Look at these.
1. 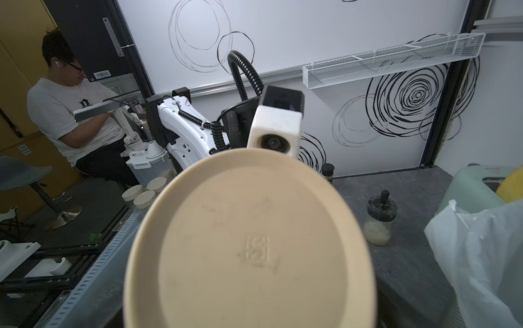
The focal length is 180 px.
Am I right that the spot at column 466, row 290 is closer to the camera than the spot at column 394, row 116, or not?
yes
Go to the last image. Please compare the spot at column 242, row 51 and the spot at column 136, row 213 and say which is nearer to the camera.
spot at column 242, row 51
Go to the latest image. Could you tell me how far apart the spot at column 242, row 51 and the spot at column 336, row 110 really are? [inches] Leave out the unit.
14.9
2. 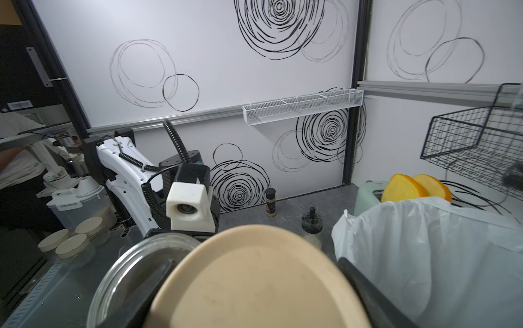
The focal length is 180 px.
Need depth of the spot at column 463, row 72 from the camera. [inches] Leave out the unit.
17.4
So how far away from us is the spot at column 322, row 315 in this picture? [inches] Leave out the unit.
2.6
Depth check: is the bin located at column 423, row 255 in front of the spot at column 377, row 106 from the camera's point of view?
yes
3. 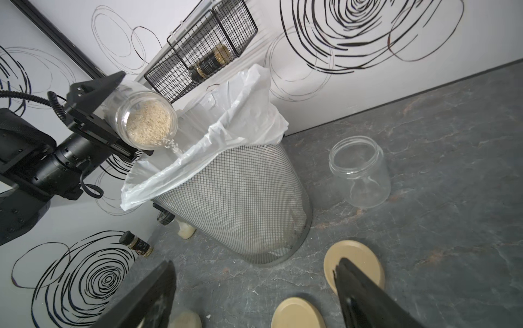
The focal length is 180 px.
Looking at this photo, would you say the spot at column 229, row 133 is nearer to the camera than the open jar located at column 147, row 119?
yes
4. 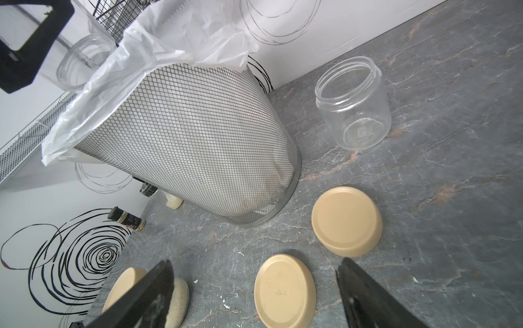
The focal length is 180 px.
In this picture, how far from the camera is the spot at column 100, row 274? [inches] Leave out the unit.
25.7
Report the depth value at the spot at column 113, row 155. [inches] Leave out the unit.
7.9
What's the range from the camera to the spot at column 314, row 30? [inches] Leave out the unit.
18.3
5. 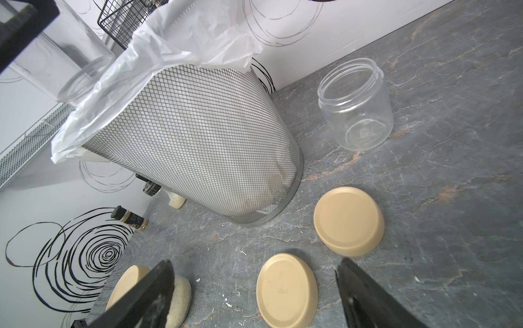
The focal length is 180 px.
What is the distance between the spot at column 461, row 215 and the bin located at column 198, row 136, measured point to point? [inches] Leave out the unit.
11.4
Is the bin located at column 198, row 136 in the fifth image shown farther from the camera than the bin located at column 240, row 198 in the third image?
no
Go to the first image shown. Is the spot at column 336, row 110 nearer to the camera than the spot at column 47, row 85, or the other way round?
spot at column 336, row 110
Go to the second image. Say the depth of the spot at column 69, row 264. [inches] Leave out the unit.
23.9
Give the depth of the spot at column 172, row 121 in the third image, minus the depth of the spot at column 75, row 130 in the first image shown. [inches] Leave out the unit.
-37.5
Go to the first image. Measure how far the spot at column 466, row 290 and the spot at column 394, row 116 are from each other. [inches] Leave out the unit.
26.2
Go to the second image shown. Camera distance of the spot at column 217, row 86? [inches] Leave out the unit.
26.0
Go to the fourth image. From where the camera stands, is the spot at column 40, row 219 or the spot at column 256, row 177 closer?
spot at column 256, row 177
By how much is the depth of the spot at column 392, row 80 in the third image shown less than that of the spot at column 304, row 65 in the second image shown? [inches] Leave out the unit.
8.7
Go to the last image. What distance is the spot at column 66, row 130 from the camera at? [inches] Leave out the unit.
6.5
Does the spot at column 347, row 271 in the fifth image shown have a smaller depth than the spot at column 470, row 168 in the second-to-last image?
yes
